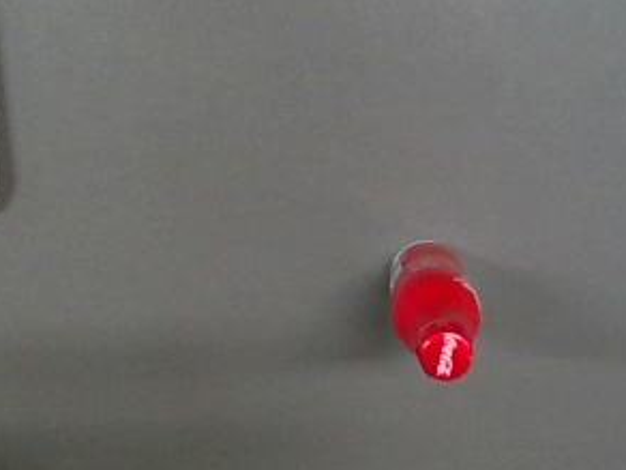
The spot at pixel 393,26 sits 56.9 centimeters from the camera.
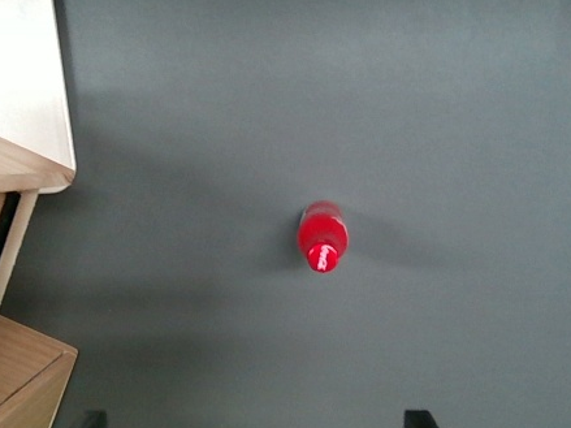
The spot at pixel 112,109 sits 61.9 centimeters from the camera.
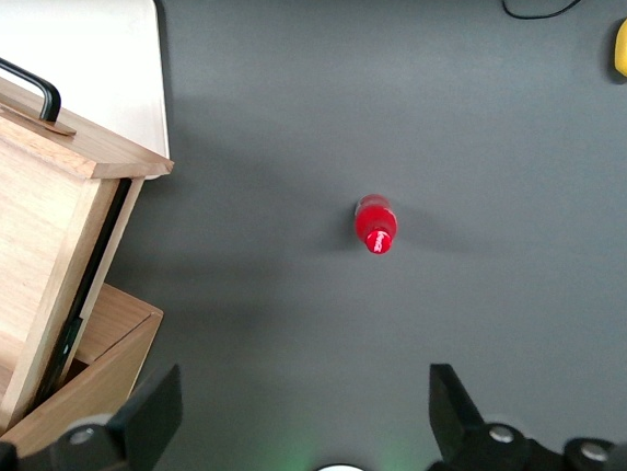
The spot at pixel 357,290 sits 66.2 centimeters from the camera.
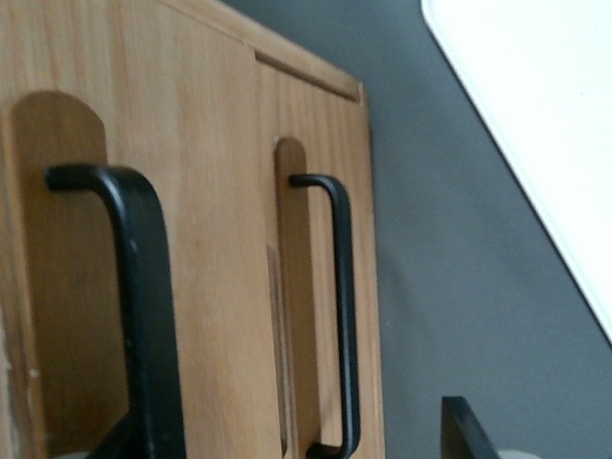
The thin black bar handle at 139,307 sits 12.2 centimeters from the camera.
